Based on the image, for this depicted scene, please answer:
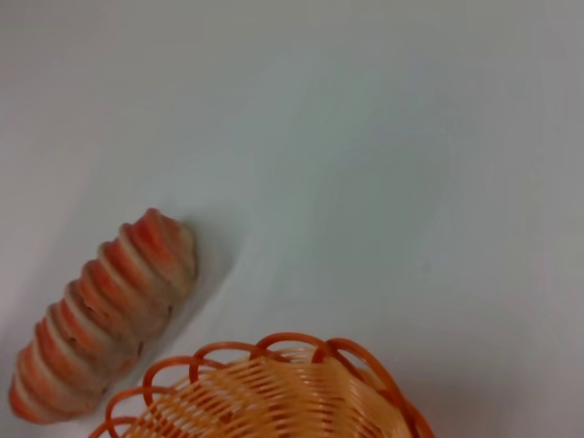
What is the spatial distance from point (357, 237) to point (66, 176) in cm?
26.7

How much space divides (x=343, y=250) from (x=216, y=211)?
0.319 ft

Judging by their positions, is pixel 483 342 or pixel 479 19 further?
pixel 479 19

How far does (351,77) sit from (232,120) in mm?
88

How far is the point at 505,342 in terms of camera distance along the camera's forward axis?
238 mm

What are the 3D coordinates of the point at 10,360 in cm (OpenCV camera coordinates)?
(-20.3, 9.9, 39.4)

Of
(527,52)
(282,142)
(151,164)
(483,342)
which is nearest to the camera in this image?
(483,342)

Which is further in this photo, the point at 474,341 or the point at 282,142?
the point at 282,142

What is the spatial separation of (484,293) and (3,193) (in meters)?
0.410

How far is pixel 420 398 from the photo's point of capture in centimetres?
24.5

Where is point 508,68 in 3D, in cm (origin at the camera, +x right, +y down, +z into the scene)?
(10.9, -7.9, 28.9)

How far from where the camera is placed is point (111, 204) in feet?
1.323

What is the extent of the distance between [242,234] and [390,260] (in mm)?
97

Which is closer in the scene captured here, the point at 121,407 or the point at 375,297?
the point at 375,297

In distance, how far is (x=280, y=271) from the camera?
1.010ft

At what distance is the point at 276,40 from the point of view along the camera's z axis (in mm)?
387

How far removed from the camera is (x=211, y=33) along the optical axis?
42.7 centimetres

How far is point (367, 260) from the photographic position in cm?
28.4

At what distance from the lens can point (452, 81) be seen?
303 mm

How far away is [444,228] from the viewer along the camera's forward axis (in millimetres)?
271

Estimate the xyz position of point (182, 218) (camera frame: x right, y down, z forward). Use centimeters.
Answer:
(-7.6, -0.1, 36.2)

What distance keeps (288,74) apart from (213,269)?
139 mm

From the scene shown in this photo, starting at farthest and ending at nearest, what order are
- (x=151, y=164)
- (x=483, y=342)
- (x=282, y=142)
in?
1. (x=151, y=164)
2. (x=282, y=142)
3. (x=483, y=342)
